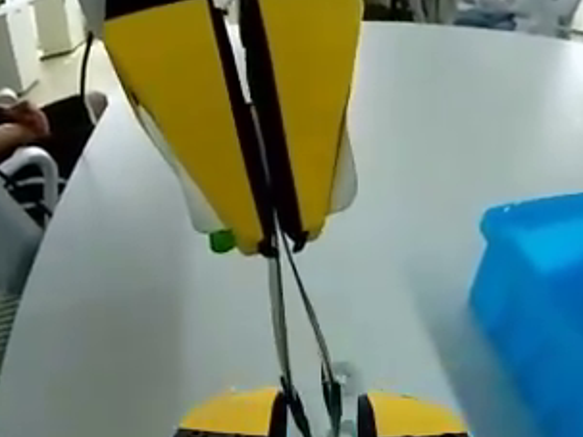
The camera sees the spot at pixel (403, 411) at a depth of 8.8 cm.
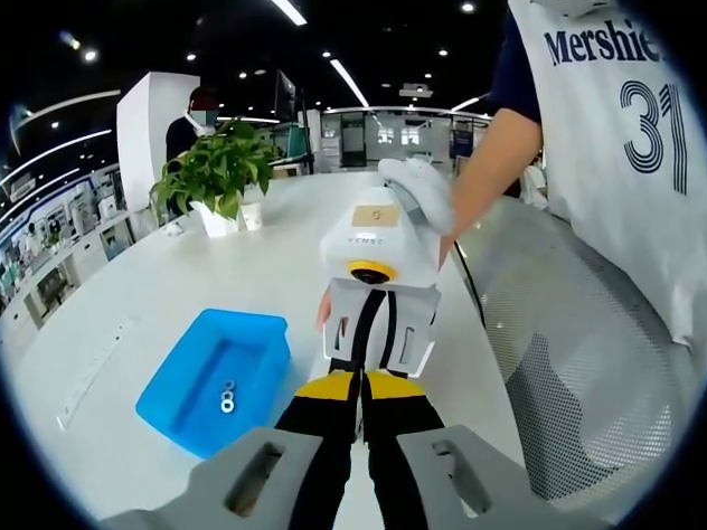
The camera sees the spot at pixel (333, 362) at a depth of 17.1 cm.
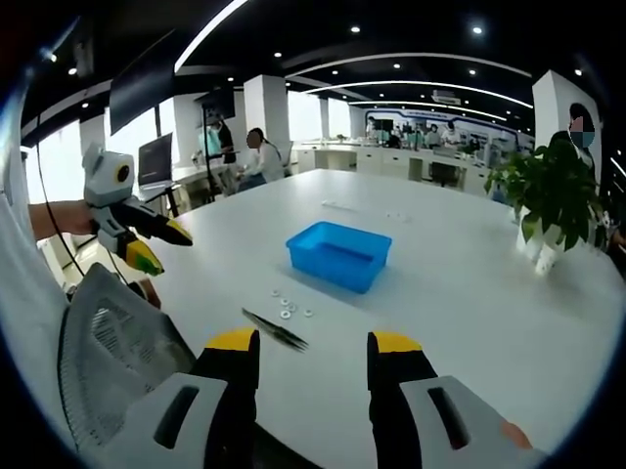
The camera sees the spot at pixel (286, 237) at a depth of 50.2 cm.
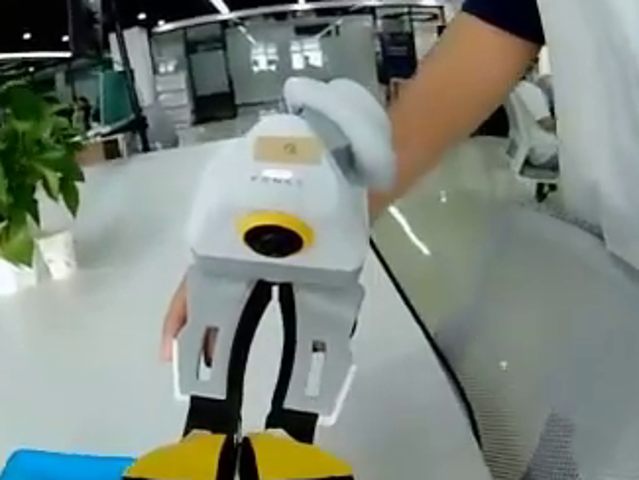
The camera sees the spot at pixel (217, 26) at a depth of 499.9 cm.
